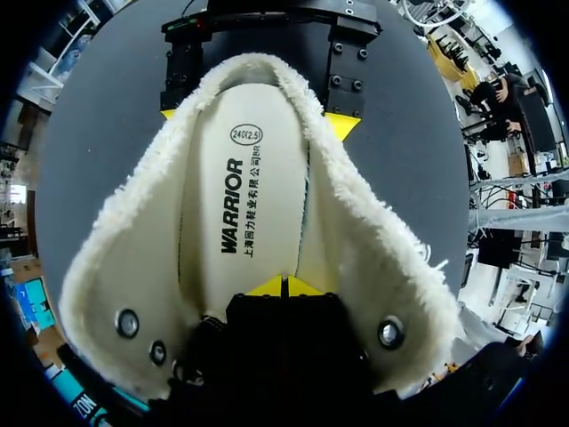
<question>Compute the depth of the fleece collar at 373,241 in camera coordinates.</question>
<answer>About 5.3 cm from the camera.</answer>
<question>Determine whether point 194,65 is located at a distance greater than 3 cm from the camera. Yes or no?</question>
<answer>yes</answer>
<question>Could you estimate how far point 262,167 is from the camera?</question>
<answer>9.0 cm or so.</answer>
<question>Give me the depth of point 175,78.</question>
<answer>Roughly 7.9 cm from the viewpoint.</answer>
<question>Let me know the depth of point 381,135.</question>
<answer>The camera is 12.7 cm from point 381,135.</answer>
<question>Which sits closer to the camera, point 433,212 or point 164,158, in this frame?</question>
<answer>Point 164,158 is the nearer one.</answer>
